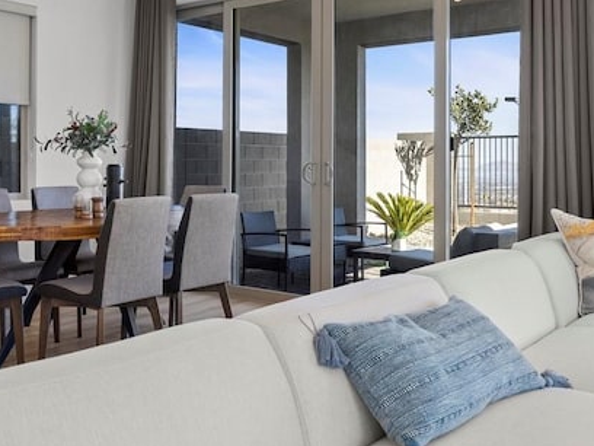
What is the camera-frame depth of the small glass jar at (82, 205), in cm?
383.0
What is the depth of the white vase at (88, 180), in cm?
387.7
